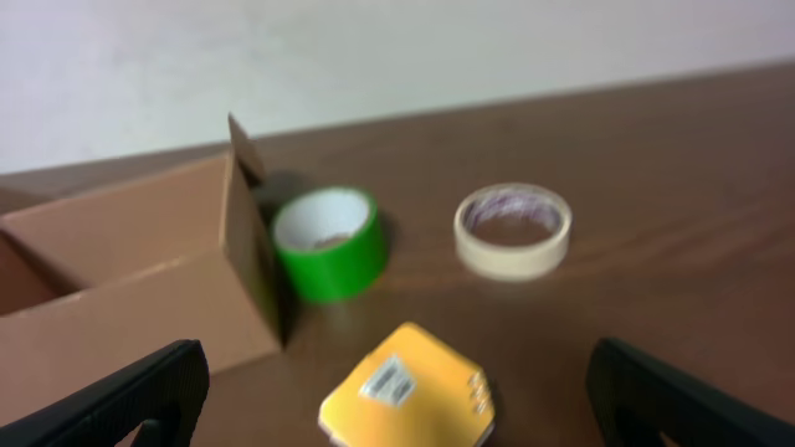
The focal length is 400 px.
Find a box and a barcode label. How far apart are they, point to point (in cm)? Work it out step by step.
Box: pixel (147, 250), depth ≈ 35.6 cm
Barcode label: pixel (390, 384), depth ≈ 23.3 cm
Difference in the image plane ≈ 22.8 cm
Depth difference = 35.6 − 23.3 = 12.3 cm
Straight-line distance = √(difference in the image plane² + depth difference²) = √(22.8² + 12.3²) = 25.9 cm
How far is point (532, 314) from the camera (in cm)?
27.5
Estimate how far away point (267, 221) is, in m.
0.43
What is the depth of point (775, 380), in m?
0.21
